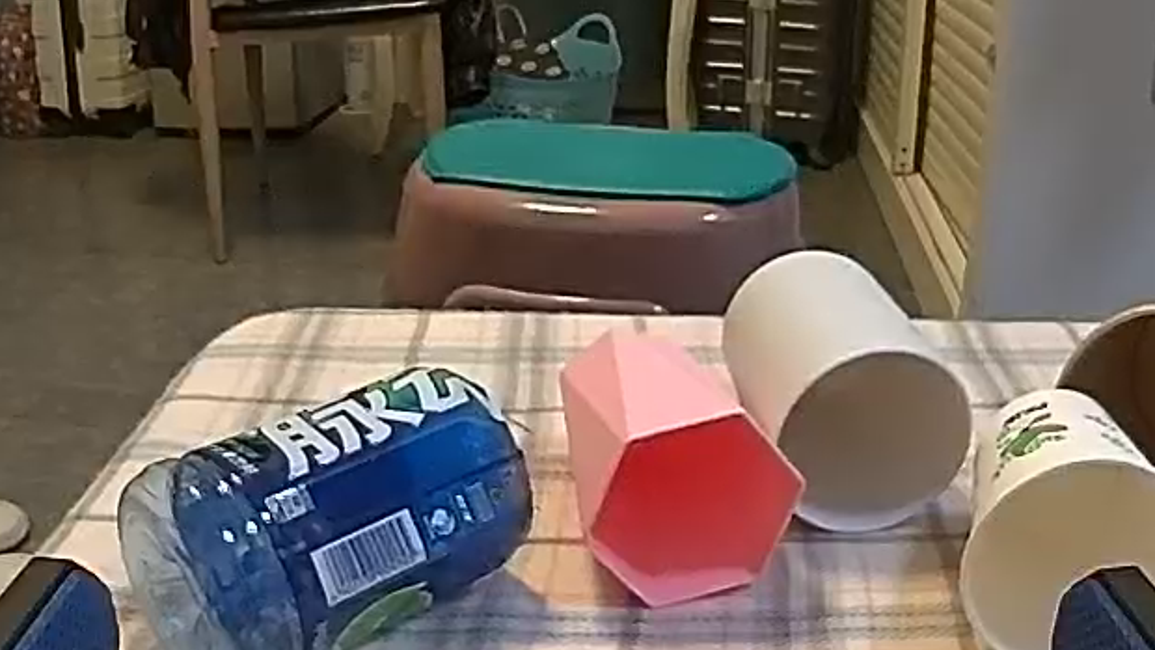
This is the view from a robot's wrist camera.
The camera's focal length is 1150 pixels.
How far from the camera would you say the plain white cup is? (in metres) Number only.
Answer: 0.368
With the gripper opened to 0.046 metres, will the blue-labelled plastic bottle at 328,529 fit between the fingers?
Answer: no
